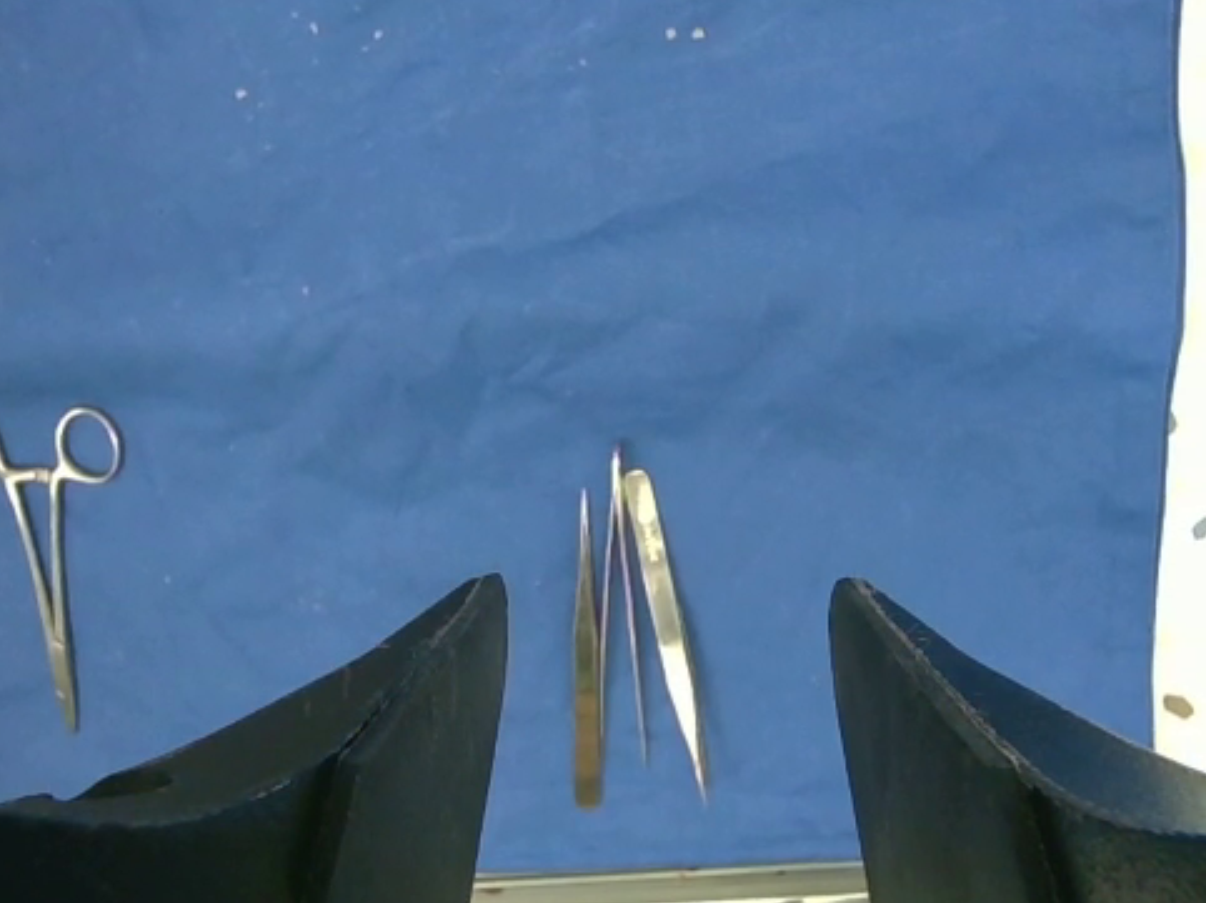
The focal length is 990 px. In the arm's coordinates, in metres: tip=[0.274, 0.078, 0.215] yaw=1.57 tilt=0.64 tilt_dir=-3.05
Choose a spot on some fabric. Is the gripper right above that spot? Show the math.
Fabric: at (401, 191)
Going straight down, the gripper lands at: (712, 401)
Gap right in the picture ≈ -0.104 m
Gap up in the picture ≈ 0.070 m
Picture right, in the arm's axes = (cos(yaw), sin(yaw)) = (cos(1.57), sin(1.57)) = (0.001, 1.000)
Picture up, in the arm's axes = (-sin(yaw), cos(yaw)) = (-1.000, 0.001)
Move = gap right * picture right + gap up * picture up = -0.104 * (0.001, 1.000) + 0.070 * (-1.000, 0.001) = (-0.070, -0.104) m
New position = tip + move = (0.274, 0.078) + (-0.070, -0.104) = (0.204, -0.026) m
Length of the move = sqrt((-0.070)^2 + (-0.104)^2) = 0.125 m
Lined up (within 0.02 m)? 0.125 >= 0.02, so no
